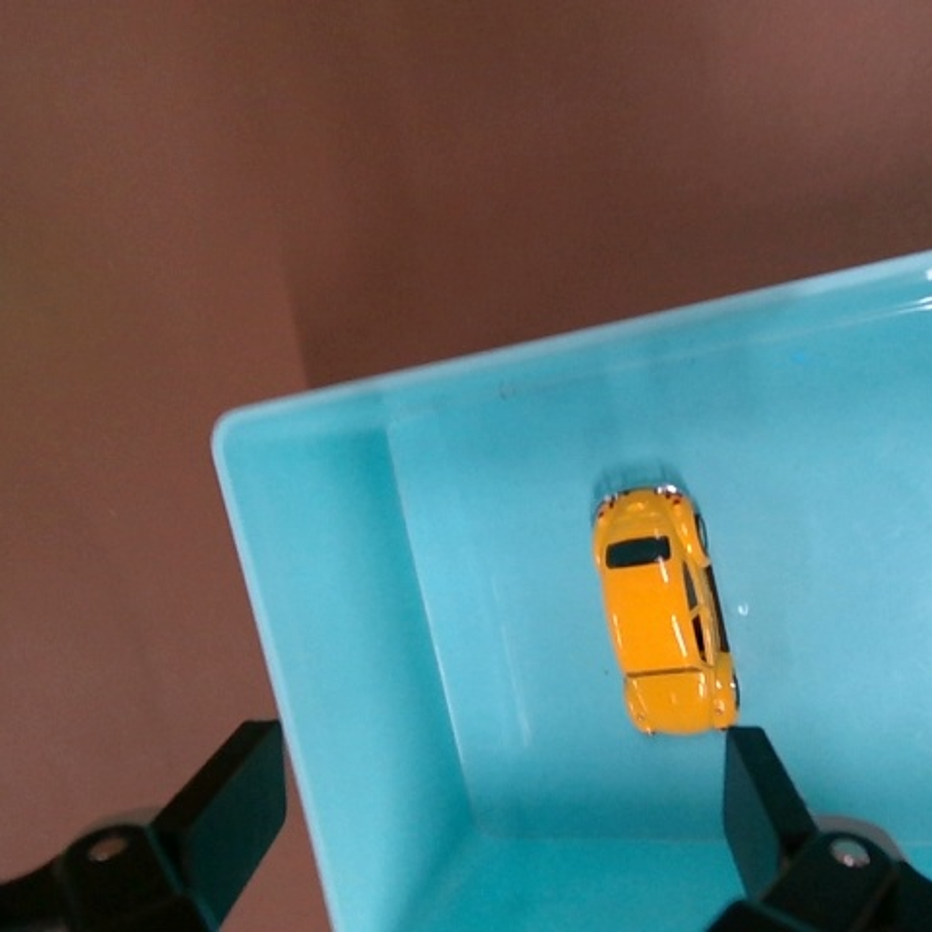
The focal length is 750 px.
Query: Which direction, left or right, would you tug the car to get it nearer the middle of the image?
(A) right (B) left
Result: B
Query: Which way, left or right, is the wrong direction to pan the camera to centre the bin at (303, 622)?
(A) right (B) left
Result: A
